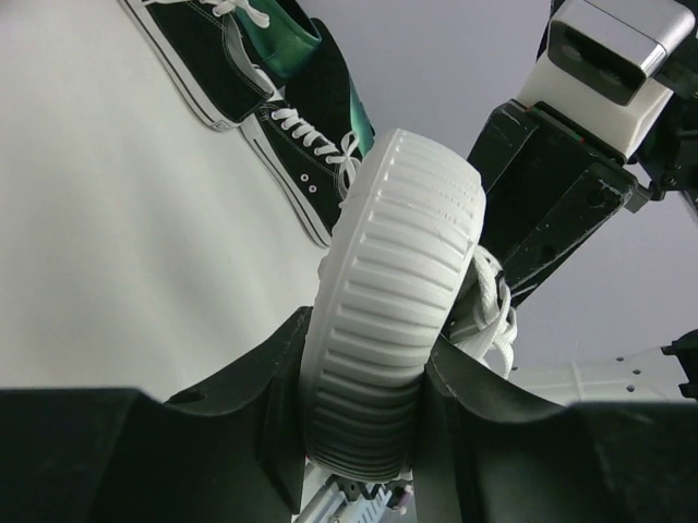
Please determine whether the surface at x=249, y=88 is closer to the camera than the surface at x=375, y=194. Answer: no
Let me check the distance from the surface at x=424, y=19 to the surface at x=249, y=88. Round it. Use a full sentence. Answer: The surface at x=424, y=19 and the surface at x=249, y=88 are 41 centimetres apart.
Distance to the surface at x=147, y=58 exceeds distance to the surface at x=665, y=184 by how much? Round it. Use a full sentence. Answer: Subtracting the depth of the surface at x=665, y=184 from that of the surface at x=147, y=58 gives 19 centimetres.
Let me check the distance from the surface at x=147, y=58 to the surface at x=551, y=312. Round it. Use a full sentence. Answer: The distance of the surface at x=147, y=58 from the surface at x=551, y=312 is about 68 centimetres.
What is the distance between the camera and the surface at x=551, y=312? Round it. Use a full sentence. Answer: The picture puts the surface at x=551, y=312 at a depth of 72 centimetres.
How far away from the viewer does the surface at x=424, y=19 sit? Round it. Use a full sentence. Answer: The camera's distance to the surface at x=424, y=19 comes out to 71 centimetres.
How far is the surface at x=665, y=184 away from the surface at x=375, y=194? Round it. Use a full sentence. Answer: The surface at x=665, y=184 and the surface at x=375, y=194 sit about 24 centimetres from each other.
Work out how far the surface at x=557, y=114 is from the camera's viewpoint. Round it. Use a full sentence. Answer: The z-distance from the camera to the surface at x=557, y=114 is 20 centimetres.
